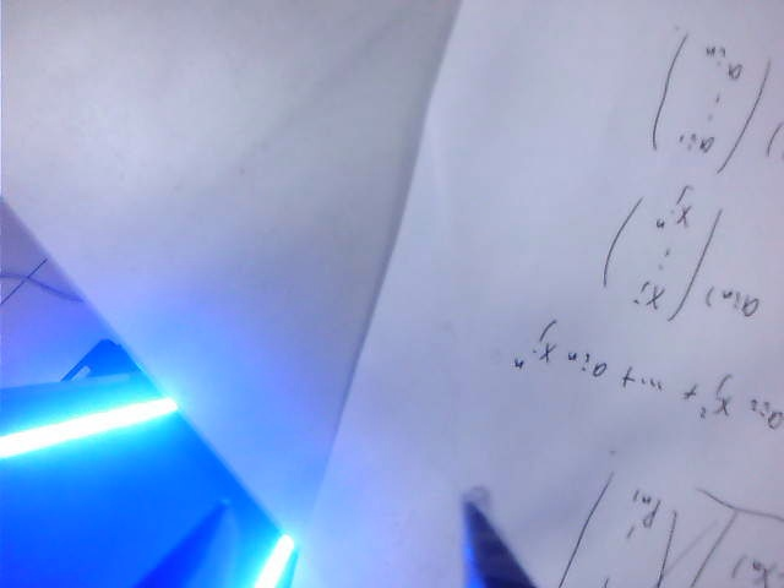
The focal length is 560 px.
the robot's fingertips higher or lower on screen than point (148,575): higher
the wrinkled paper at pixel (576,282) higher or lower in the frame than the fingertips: higher
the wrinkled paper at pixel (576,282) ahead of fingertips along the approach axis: 6.3 centimetres
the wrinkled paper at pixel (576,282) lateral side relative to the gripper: right
